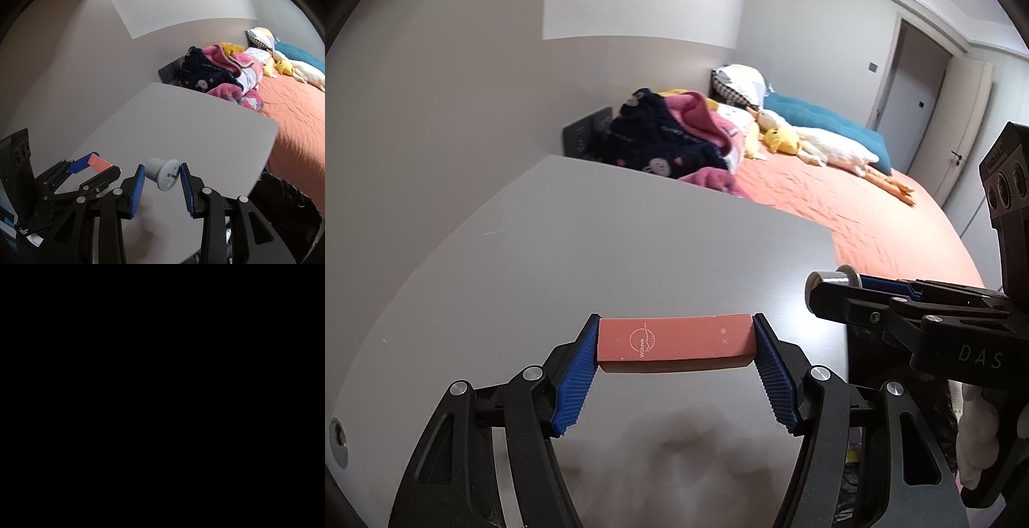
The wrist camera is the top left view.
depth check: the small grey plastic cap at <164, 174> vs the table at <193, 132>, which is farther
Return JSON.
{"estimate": "table"}
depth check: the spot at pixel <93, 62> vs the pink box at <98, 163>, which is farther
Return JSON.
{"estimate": "spot at pixel <93, 62>"}
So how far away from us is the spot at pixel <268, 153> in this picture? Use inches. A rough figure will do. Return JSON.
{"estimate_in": 7}
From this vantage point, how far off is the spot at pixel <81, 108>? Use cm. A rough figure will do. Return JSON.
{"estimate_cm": 38}
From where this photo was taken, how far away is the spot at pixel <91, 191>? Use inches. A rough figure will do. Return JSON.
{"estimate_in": 4}
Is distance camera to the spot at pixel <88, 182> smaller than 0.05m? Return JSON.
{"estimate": false}
